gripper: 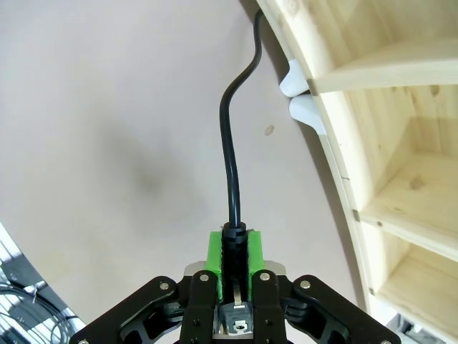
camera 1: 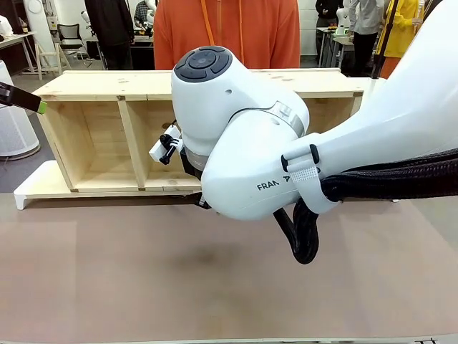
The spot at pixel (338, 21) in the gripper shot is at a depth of 26.3 cm.
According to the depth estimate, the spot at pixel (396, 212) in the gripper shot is 28.3 cm from the camera.
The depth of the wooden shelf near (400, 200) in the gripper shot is 29.6 cm.
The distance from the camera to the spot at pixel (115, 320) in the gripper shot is 7.7 cm.
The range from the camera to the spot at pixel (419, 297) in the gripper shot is 32.3 cm.
